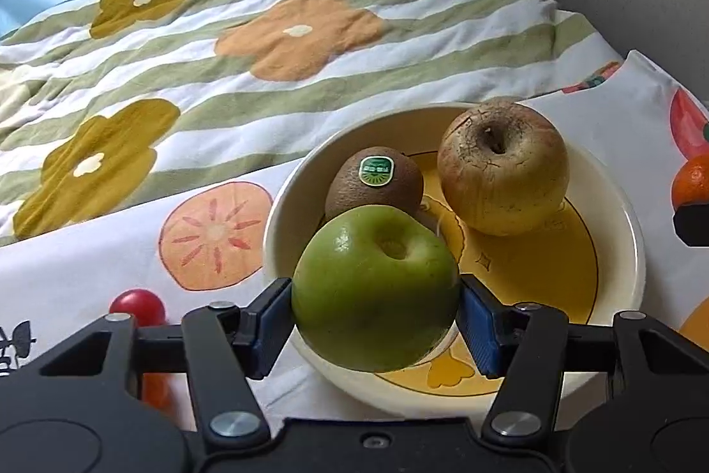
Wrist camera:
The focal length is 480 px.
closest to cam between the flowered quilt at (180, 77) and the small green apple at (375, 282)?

The small green apple is closest.

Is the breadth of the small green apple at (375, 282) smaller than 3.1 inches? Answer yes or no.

Yes.

